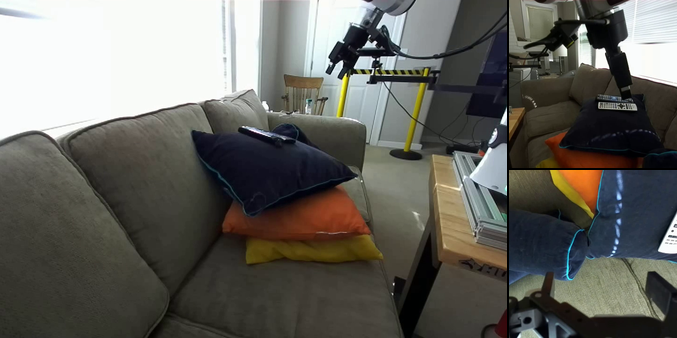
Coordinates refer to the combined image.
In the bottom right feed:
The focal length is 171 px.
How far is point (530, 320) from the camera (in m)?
0.114
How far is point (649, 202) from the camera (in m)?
0.368
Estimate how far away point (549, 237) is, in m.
0.427
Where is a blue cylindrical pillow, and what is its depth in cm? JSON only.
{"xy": [519, 242], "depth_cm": 45.9}
